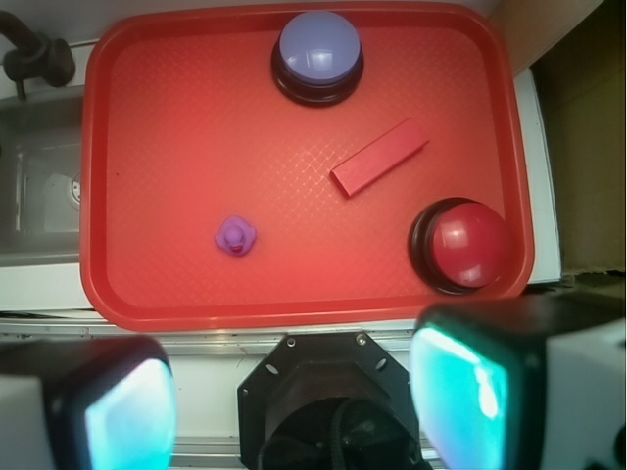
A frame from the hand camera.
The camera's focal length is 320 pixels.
Are the camera and the red tray at (195, 294) separated by more than 200 mm?
A) Yes
B) No
A
What's the z-distance of the lavender button at (317, 52) from the camera?
A) 161 mm
B) 285 mm
B
Does the spot at pixel (23, 118) appear deeper in the image than the red button at (468, 245)?
A) Yes
B) No
A
Next, the distance between the red button at (468, 245) and the lavender button at (317, 52).
A) 375 mm
B) 70 mm
C) 214 mm
D) 122 mm
C
How far off is the spot at pixel (424, 240) from whoever took this picture?
A) 540 mm
B) 75 mm
C) 279 mm
D) 144 mm
C
Camera-to-spot at pixel (145, 70) range?
A) 679 mm
B) 3203 mm
C) 313 mm
D) 1475 mm
C
